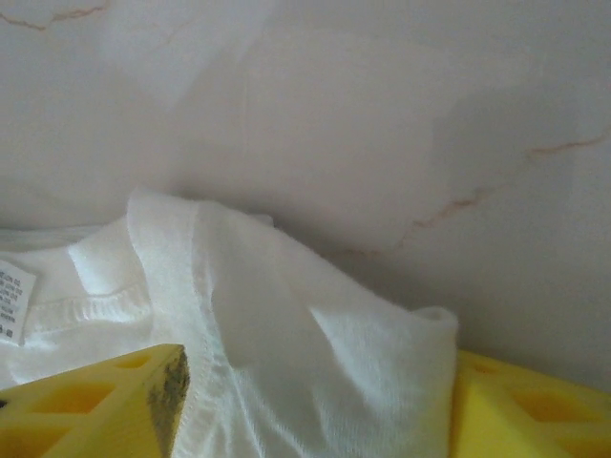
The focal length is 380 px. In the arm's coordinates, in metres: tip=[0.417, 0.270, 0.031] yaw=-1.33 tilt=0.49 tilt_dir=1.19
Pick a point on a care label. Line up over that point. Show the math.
Care label: pixel (15, 281)
Going straight down, the gripper lands at: (309, 363)
Gap right in the image ≈ -0.109 m
Gap up in the image ≈ 0.008 m
Image right, in the arm's axes = (cos(yaw), sin(yaw)) = (cos(-1.33), sin(-1.33)) = (0.238, -0.971)
Image up, in the arm's axes = (-sin(yaw), cos(yaw)) = (0.971, 0.238)
Move = gap right × image right + gap up × image up = -0.109 × (0.238, -0.971) + 0.008 × (0.971, 0.238) = (-0.018, 0.108) m
Goal = tip + move = (0.417, 0.270) + (-0.018, 0.108) = (0.399, 0.378) m
Length of the move = √((-0.018)² + 0.108²) = 0.109 m
Lined up already (within 0.02 m)? 0.109 ≥ 0.02, so no
